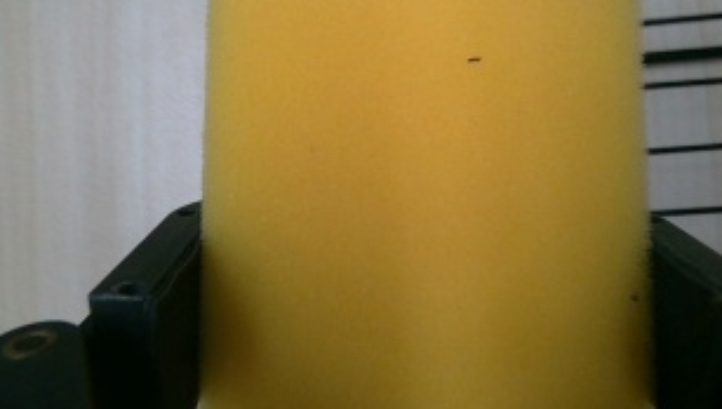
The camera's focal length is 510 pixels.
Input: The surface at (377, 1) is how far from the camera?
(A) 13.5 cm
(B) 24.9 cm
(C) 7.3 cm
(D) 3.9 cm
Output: C
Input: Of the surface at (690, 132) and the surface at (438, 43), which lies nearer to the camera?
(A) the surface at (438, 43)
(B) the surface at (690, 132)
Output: A
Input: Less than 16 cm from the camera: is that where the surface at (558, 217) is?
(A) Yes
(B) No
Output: A
